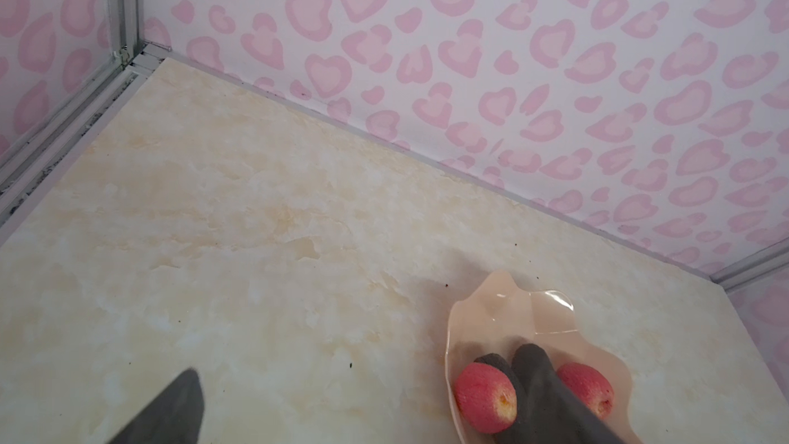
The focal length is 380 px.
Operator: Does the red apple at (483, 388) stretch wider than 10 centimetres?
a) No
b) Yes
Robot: a)
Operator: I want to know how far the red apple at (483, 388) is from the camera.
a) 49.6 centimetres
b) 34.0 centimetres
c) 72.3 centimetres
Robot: b)
